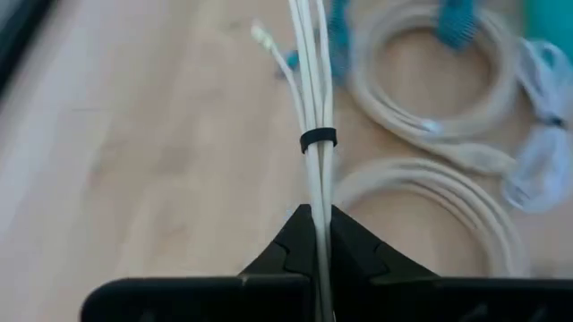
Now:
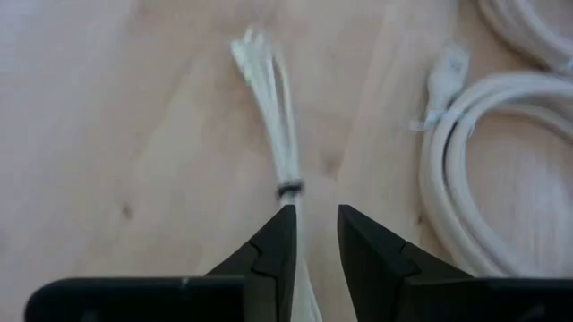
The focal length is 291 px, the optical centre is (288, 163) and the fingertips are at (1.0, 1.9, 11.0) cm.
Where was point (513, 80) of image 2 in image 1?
[382, 166]
